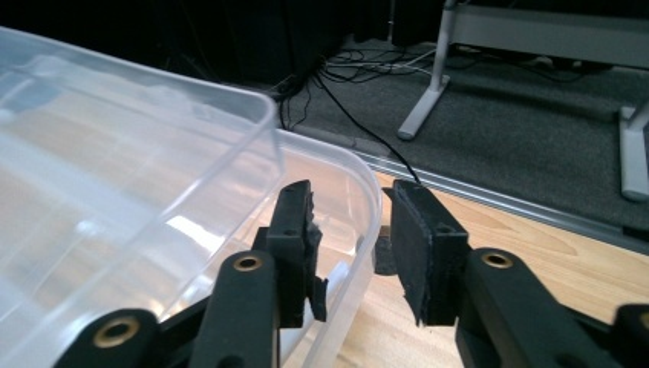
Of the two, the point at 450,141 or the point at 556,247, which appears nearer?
the point at 556,247

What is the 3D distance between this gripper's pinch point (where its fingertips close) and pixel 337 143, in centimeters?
129.6

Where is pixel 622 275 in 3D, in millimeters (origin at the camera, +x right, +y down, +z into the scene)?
(230, 70, 254)

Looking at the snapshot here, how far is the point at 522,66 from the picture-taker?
1.647m

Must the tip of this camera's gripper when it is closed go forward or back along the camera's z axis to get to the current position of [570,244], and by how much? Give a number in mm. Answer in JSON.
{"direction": "forward", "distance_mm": 162}

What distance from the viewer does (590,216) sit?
1048mm

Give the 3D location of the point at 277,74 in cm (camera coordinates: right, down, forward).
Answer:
(-22.0, -52.5, 159.1)

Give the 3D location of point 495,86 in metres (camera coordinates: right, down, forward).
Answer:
(0.807, -0.459, 1.560)

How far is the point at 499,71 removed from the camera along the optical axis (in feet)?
5.382

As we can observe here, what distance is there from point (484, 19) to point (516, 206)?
0.744m

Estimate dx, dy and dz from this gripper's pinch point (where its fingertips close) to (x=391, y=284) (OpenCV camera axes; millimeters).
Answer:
(44, 72, 150)

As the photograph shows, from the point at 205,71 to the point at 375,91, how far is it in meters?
0.793

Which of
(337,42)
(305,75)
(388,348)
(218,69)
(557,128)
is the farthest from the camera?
(337,42)

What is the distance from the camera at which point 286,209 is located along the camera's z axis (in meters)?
0.086

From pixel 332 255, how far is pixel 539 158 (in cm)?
124.7

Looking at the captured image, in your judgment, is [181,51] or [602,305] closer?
[602,305]

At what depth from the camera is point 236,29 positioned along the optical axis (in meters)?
1.436

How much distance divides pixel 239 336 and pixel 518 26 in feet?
5.081

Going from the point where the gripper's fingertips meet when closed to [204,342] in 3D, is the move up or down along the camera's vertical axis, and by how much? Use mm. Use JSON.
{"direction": "down", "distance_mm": 17}

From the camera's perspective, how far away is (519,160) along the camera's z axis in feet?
4.052

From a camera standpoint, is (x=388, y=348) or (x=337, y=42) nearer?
(x=388, y=348)

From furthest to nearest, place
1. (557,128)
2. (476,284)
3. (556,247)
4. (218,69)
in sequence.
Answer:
(218,69)
(557,128)
(556,247)
(476,284)

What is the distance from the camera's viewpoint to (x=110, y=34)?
1.251 meters

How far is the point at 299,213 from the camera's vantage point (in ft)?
0.274

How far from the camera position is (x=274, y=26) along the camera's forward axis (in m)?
1.414

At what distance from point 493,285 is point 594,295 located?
0.849 ft

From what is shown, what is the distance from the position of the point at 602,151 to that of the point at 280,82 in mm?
1358
